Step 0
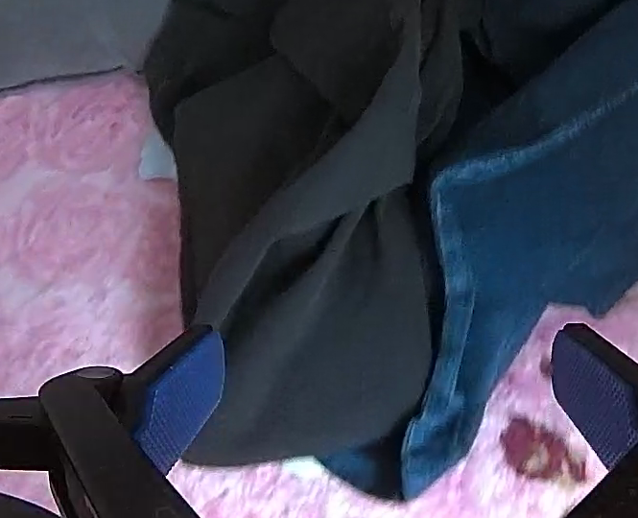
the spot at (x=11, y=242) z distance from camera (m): 0.689
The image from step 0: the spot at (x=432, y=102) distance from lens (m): 0.423
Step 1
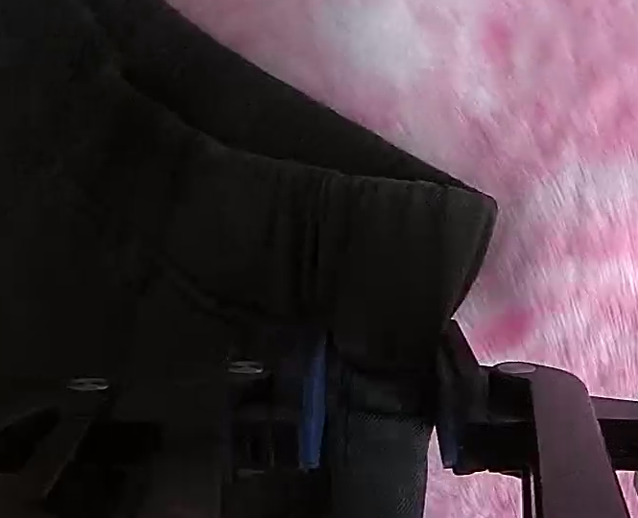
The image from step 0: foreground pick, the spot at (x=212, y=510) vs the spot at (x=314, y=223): spot at (x=314, y=223)
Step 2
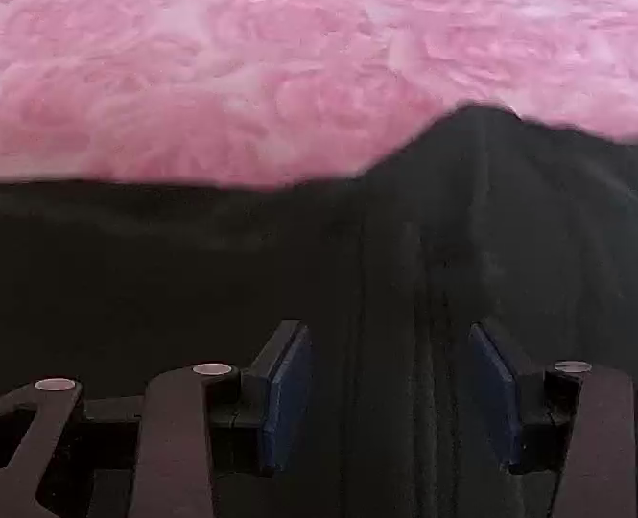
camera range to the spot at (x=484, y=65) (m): 0.409
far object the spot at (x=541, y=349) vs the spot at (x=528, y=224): spot at (x=528, y=224)
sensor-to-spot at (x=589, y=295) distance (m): 0.210
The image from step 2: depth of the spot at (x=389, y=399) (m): 0.195
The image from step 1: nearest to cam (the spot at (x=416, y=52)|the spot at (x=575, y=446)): spot at (x=575, y=446)
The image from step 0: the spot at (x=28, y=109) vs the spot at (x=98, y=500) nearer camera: spot at (x=98, y=500)
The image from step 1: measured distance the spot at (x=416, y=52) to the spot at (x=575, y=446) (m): 0.157
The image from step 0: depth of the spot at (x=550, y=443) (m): 0.473
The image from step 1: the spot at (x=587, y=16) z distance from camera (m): 0.181
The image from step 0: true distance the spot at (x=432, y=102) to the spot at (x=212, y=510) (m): 0.323
